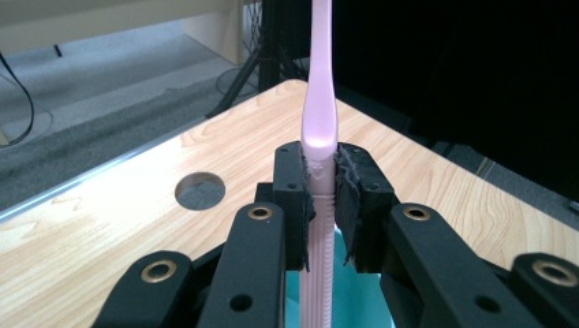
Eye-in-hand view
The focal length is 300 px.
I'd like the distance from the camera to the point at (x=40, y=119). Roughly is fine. 130 centimetres.
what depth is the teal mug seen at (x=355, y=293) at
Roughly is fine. 17 centimetres, roughly.
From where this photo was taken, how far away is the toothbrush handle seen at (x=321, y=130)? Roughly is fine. I'd estimate 9 centimetres.
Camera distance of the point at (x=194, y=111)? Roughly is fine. The point at (x=194, y=111) sits about 148 centimetres away.
